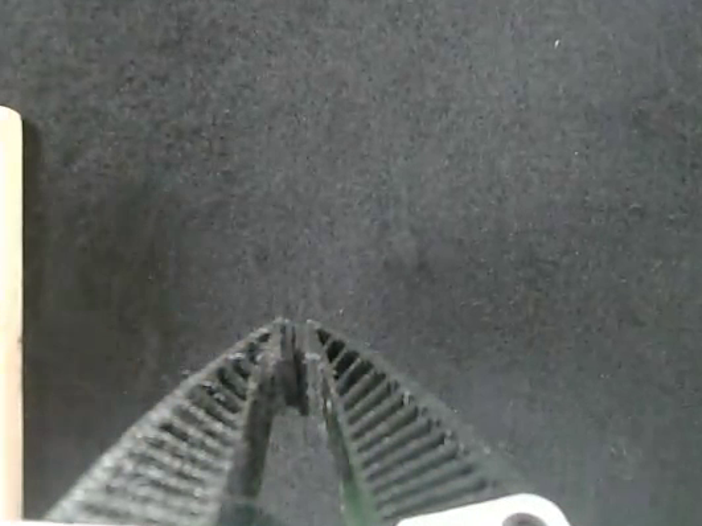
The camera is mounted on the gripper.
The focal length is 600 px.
1. How far away from the viewer does point (476, 381) sit?
A) 17 centimetres B) 24 centimetres
A) 17 centimetres
2. Estimate depth: point (390, 177).
A) 17 centimetres B) 11 centimetres
A) 17 centimetres
3. I want to know how far point (559, 176) is from the camera.
A) 10 centimetres B) 17 centimetres C) 7 centimetres
B) 17 centimetres
4. I'd like to know the distance between point (390, 177) and point (559, 176).
A) 27 centimetres B) 15 centimetres C) 8 centimetres D) 5 centimetres
D) 5 centimetres
5. For this image, determine the depth of point (513, 9).
A) 17 centimetres B) 23 centimetres C) 9 centimetres D) 12 centimetres
A) 17 centimetres
6. Please report the distance between the lens and point (167, 160).
A) 25 centimetres B) 16 centimetres
B) 16 centimetres
